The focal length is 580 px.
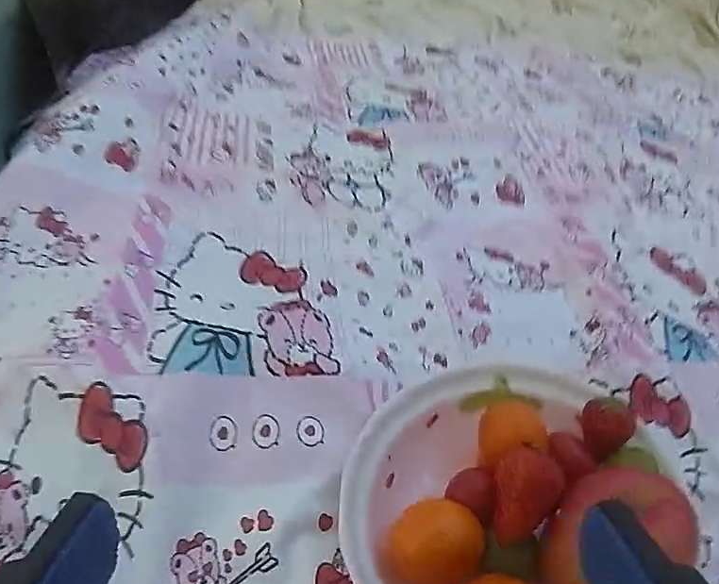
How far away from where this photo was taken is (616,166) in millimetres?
544

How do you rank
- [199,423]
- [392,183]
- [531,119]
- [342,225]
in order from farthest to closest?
[531,119] → [392,183] → [342,225] → [199,423]

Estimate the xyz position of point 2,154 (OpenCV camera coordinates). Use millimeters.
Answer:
(-315, -129, 437)

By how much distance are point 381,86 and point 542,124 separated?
0.187 m

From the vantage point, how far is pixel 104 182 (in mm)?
401

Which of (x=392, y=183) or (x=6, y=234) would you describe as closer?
(x=6, y=234)

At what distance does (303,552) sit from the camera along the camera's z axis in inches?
10.06

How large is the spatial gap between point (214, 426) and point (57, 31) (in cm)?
48.8

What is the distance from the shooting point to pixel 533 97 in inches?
25.89

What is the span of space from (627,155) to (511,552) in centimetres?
46.7

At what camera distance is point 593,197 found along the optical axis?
49.5cm

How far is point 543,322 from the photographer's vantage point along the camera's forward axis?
37.9 centimetres

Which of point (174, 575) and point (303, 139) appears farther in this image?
point (303, 139)

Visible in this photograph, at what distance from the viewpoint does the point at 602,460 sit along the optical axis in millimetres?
299

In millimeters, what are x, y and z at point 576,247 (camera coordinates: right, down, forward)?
(172, -37, 439)

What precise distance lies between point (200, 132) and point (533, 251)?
29.5 centimetres

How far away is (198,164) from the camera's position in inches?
17.91

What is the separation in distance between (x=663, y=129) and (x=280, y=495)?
0.643 metres

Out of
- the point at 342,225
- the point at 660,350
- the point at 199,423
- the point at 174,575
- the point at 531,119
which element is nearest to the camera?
the point at 174,575

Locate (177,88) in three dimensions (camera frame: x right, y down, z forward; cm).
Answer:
(-16.8, -19.4, 50.5)

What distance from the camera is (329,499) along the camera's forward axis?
0.898 feet

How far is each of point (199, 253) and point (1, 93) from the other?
0.259 meters

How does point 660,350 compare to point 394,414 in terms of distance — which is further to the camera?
point 660,350
